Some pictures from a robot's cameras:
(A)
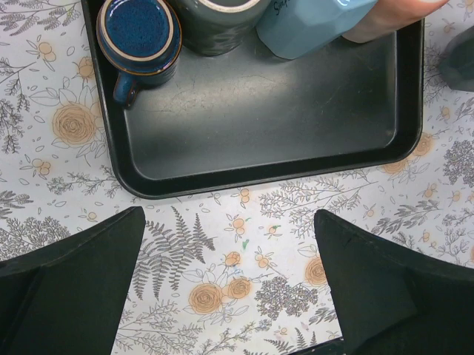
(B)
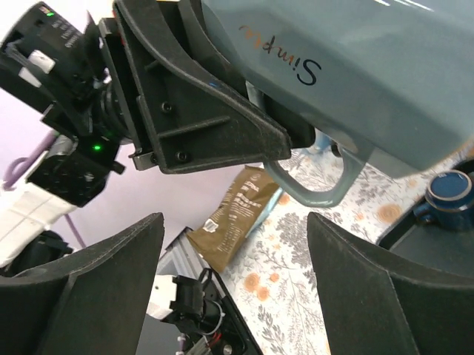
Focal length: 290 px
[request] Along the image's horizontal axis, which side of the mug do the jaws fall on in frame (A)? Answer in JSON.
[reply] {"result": "right"}
